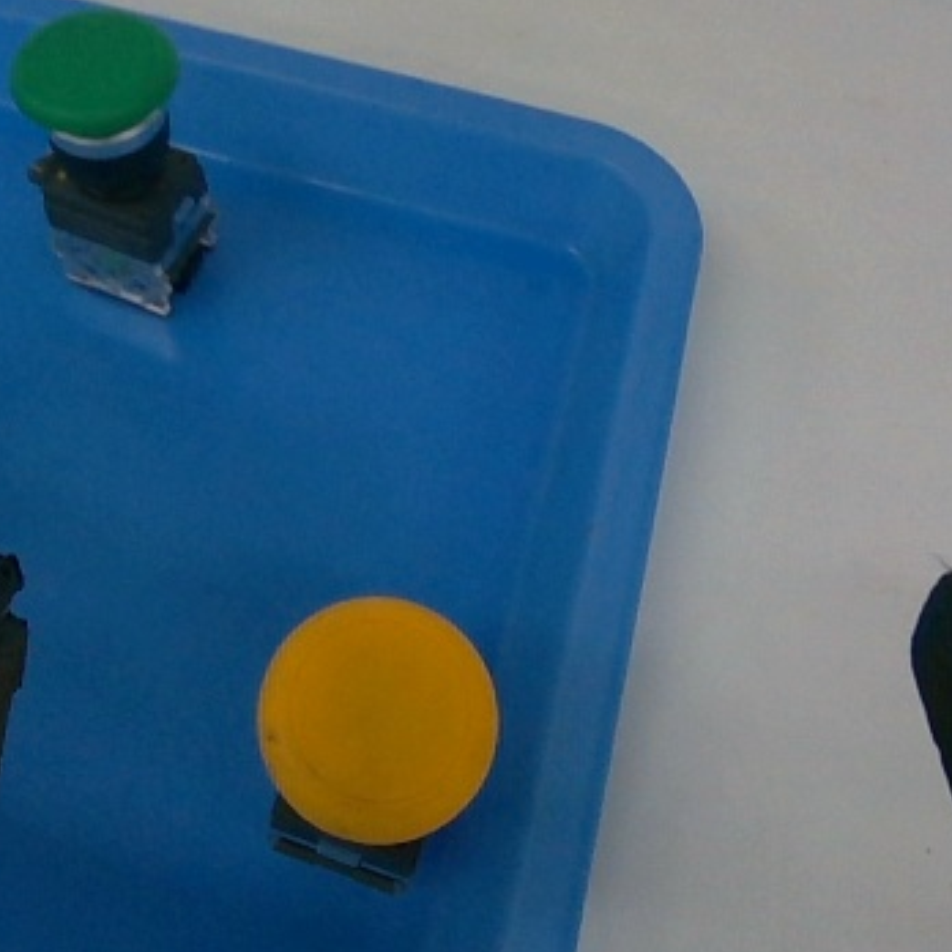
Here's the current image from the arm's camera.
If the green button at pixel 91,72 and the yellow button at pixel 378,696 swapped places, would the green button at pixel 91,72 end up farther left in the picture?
no
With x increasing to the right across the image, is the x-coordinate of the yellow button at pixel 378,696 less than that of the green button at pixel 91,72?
no
